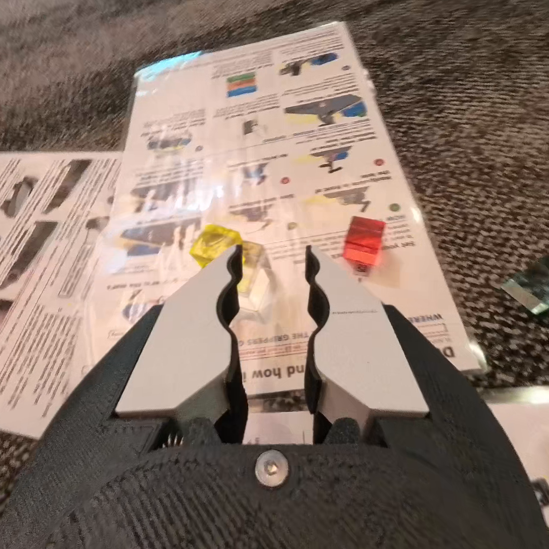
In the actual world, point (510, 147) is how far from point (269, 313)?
254mm
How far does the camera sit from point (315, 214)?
247mm
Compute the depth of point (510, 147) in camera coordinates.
244mm
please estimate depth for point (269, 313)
216mm
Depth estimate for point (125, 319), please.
227mm
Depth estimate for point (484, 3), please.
334mm
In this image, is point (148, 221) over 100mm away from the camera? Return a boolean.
true
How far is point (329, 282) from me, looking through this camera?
105mm
